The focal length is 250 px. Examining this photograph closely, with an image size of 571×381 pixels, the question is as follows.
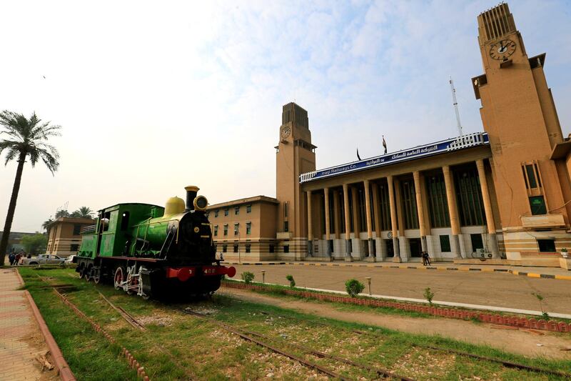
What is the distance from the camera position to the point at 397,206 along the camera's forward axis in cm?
3456

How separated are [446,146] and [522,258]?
43.2 feet

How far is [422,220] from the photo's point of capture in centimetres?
3109

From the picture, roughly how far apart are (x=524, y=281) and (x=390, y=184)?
64.3 feet

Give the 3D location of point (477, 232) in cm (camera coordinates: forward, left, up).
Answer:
(2909, -2202, -482)

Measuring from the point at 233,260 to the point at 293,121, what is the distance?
27286 mm

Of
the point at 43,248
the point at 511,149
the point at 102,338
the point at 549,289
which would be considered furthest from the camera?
the point at 43,248

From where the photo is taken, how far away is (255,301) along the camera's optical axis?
10.8 meters

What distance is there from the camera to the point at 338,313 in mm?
8805

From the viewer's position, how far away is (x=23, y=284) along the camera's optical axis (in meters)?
14.6

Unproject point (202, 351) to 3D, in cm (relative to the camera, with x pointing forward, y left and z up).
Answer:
(547, 179, -346)

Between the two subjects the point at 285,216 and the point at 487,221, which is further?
the point at 285,216

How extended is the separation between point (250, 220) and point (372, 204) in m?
20.2

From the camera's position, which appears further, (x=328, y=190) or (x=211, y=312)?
(x=328, y=190)

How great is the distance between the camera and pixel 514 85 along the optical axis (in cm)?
2608

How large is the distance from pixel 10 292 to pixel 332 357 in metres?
16.6

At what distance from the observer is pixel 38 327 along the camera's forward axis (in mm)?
7152

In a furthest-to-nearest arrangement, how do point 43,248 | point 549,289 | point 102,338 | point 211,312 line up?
point 43,248 → point 549,289 → point 211,312 → point 102,338

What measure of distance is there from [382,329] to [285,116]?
1754 inches

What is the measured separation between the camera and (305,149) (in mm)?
46156

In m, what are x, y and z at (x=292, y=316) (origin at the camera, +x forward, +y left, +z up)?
(8.08, -0.22, -3.99)

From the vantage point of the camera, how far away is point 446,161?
98.6ft

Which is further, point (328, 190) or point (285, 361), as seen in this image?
point (328, 190)
